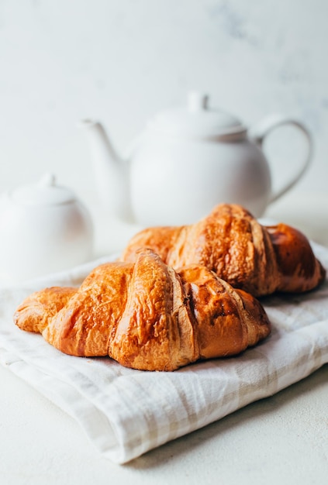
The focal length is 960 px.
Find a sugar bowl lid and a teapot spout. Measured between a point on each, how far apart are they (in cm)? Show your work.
Sugar bowl lid: pixel (43, 193), depth ~ 87.5 cm
Teapot spout: pixel (108, 172), depth ~ 95.7 cm
Offset across the image ~ 6.1 cm
Depth offset = 95.7 - 87.5 = 8.2 cm
Total distance = sqrt(offset across the image**2 + depth offset**2) = sqrt(6.1**2 + 8.2**2) = 10.2 cm
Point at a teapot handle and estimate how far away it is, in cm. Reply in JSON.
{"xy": [267, 130], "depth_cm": 98.2}
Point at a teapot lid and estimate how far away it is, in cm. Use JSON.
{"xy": [198, 120], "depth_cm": 93.5}
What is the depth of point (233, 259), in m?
0.760
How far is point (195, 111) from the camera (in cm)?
94.4
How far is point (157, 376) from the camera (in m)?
0.672
